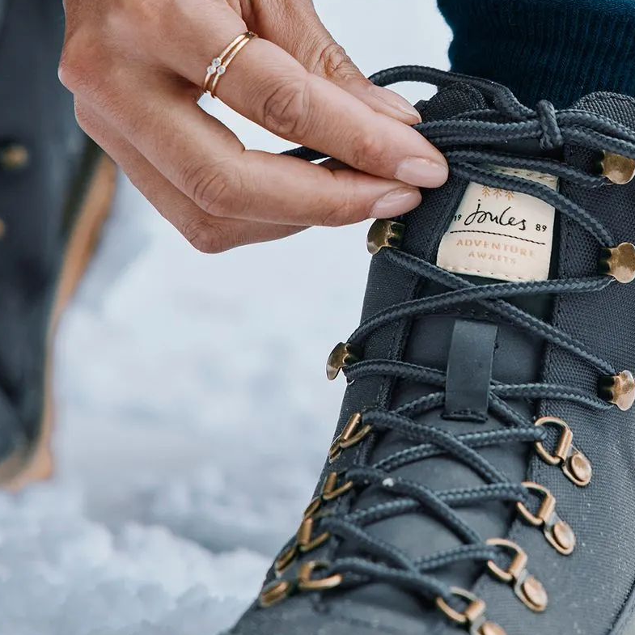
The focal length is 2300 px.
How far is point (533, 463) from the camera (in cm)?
54.7
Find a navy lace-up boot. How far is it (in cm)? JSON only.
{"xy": [459, 548], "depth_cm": 52.0}
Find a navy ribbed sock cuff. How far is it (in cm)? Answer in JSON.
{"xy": [570, 40], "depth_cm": 54.8}
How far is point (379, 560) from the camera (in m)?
0.515
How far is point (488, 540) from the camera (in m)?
0.524
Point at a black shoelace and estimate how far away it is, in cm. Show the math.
Pixel: (510, 419)
Edges: (387, 582), (580, 116)
Size in pixels = √((580 - 387)² + (582 - 116)²) = 504 px
True size ≈ 11.9 cm
Distance = focal length · true size / size in pixels = 2300 · 11.9 / 504 = 54.3 cm
